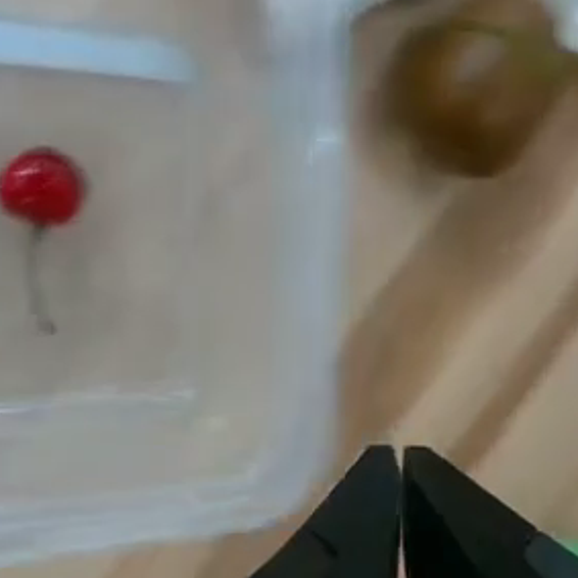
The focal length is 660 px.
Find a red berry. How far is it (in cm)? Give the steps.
Position in the image: (39, 184)
Edge pixels: (16, 215), (70, 161)
Span in the image = sqrt((70 - 16)^2 + (215 - 161)^2) = 76 px
Actual span ≈ 2.2 cm
Distance = focal length * actual span / span in the image = 660 * 2.2 / 76 = 19.1 cm
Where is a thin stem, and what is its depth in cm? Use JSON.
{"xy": [39, 309], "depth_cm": 21.4}
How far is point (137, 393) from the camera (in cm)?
22.9
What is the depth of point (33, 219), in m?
0.196
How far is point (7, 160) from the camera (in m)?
0.204
